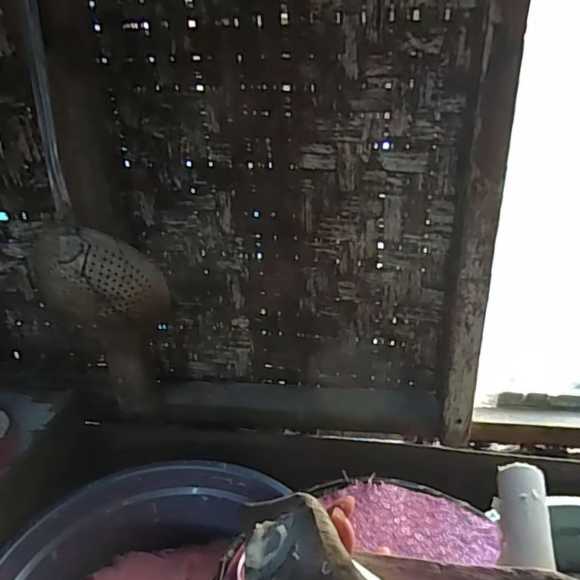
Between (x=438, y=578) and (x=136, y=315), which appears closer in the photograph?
(x=438, y=578)

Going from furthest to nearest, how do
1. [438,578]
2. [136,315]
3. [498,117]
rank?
[136,315] → [498,117] → [438,578]

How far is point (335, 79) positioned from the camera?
2.415 feet

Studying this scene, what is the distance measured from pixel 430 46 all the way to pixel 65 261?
52.6 centimetres

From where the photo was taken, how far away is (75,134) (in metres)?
0.68

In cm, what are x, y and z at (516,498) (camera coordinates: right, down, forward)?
(16.3, 15.1, 36.1)

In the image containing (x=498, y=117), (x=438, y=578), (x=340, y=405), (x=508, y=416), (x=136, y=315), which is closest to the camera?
(x=438, y=578)

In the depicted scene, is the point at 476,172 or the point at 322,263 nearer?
the point at 476,172

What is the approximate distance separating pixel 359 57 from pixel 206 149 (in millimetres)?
241

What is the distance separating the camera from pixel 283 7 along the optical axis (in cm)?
71.6

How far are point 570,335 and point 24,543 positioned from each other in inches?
33.04

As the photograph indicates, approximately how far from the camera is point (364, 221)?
2.607ft

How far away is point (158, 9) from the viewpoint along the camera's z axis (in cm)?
72.4

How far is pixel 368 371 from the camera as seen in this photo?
90.1 centimetres

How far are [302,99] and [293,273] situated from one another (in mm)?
255

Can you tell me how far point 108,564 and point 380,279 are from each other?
57.9cm

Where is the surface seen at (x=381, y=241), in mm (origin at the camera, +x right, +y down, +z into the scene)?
(136, -67, 799)

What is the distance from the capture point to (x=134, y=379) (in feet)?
2.65

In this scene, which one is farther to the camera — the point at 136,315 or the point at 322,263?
the point at 322,263

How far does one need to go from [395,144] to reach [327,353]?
0.35m

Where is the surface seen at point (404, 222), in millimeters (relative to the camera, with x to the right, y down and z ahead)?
(166, -93, 780)

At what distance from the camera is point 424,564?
0.32 m

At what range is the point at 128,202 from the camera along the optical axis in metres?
0.83
